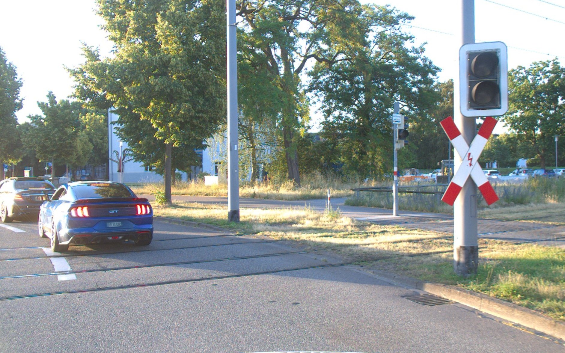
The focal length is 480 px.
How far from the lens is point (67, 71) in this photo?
21.4 meters

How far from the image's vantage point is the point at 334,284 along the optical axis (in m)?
6.74

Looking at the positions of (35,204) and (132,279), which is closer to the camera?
(132,279)

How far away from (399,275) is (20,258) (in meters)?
6.85

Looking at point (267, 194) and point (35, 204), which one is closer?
point (35, 204)

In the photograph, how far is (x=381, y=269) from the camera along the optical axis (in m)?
7.58

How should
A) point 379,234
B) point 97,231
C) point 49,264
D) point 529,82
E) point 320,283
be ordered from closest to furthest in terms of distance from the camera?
point 320,283 → point 49,264 → point 97,231 → point 379,234 → point 529,82

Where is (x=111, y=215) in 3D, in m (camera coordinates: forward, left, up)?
(9.04, 3.18, -0.68)

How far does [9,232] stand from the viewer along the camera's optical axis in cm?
1300

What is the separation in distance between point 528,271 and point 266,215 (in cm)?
984

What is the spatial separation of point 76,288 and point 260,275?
2.56 metres

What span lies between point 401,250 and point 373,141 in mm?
23708

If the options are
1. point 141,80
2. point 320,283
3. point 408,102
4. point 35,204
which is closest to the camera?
point 320,283

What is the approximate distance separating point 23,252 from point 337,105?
25.4m

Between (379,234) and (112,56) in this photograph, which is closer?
(379,234)

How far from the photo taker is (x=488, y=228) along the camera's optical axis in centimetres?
1295

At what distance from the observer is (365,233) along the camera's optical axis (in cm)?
1215

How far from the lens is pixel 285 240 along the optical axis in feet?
36.2

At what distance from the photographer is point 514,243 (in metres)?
10.2

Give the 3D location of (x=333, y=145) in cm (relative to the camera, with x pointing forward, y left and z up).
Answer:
(3797, -403, 232)

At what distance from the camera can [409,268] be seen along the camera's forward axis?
770cm

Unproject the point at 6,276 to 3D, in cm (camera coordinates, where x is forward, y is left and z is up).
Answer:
(739, 418, -144)

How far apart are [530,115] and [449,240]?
2503 inches
